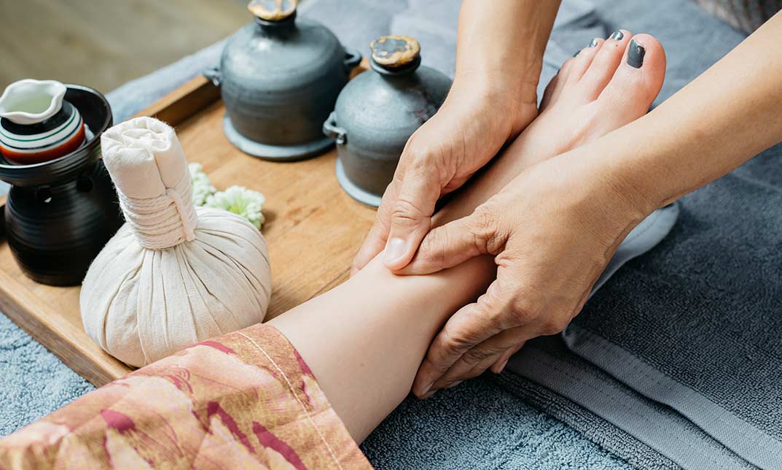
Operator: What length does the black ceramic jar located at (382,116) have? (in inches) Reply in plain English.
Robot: It's about 5.2 in long.
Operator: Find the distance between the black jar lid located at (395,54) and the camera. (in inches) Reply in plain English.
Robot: Close to 33.3 in.
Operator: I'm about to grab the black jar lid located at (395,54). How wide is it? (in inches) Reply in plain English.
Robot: Probably around 1.5 in.
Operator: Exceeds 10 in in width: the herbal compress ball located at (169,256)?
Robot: No.
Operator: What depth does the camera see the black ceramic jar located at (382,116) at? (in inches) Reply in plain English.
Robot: Somewhere near 34.1 in.
